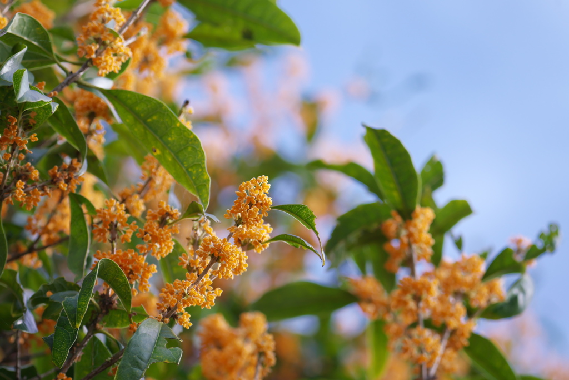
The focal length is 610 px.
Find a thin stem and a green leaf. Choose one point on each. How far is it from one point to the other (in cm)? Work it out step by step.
Thin stem: pixel (35, 250), depth ≈ 39.9 cm
Green leaf: pixel (164, 139), depth ≈ 37.5 cm
Gap in the image plane ≈ 11.4 cm
Depth gap = 39.9 − 37.5 = 2.4 cm
Straight-line distance = √(gap in the image plane² + depth gap²) = √(11.4² + 2.4²) = 11.6 cm
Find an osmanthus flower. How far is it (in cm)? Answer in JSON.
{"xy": [408, 237], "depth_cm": 46.0}
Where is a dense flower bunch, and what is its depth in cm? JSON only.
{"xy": [218, 254], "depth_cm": 32.1}
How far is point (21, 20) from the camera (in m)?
0.366
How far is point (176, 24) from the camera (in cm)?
46.2
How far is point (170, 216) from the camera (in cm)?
35.5
